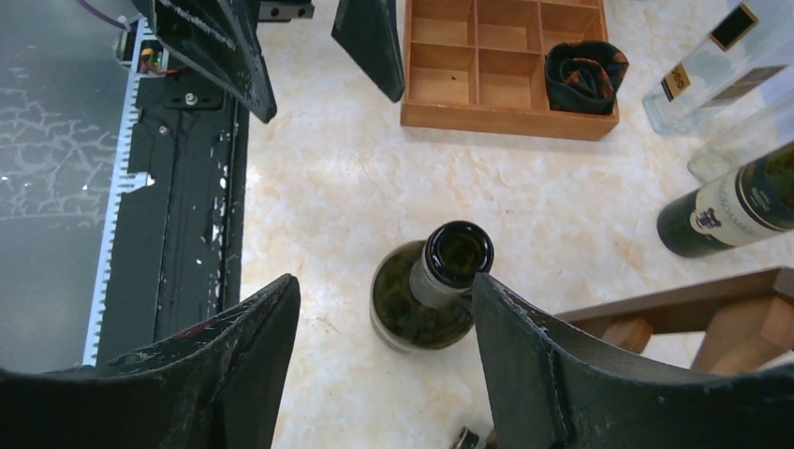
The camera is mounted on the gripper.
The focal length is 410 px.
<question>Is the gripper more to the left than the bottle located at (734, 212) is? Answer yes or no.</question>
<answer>yes</answer>
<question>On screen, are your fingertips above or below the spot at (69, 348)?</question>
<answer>above</answer>
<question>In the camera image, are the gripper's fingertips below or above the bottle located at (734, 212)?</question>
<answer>below</answer>
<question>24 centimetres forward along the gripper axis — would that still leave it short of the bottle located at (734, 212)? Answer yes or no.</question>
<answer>no</answer>
